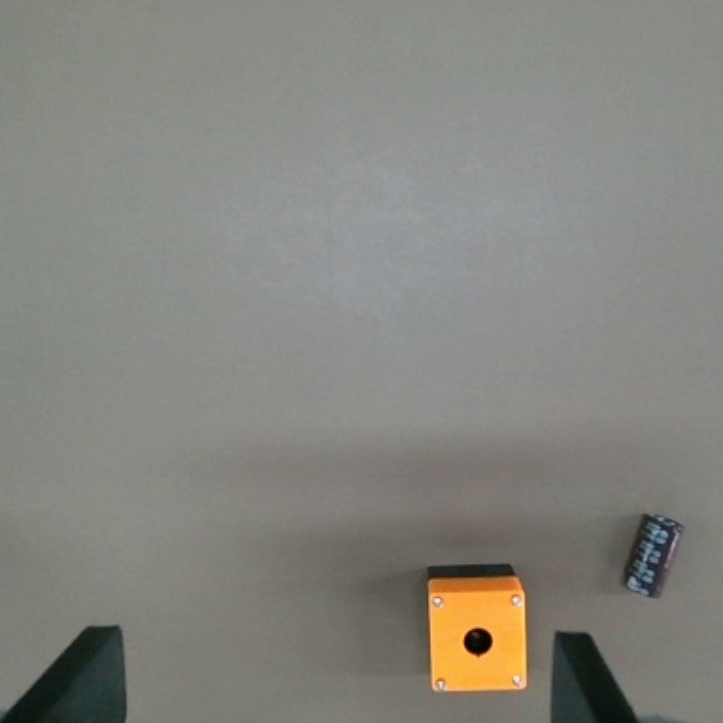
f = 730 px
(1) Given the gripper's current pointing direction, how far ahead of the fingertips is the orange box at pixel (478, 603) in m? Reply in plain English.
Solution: Looking down the gripper's axis, the fingertips are behind the orange box by 0.372 m.
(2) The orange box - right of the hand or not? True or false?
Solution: true
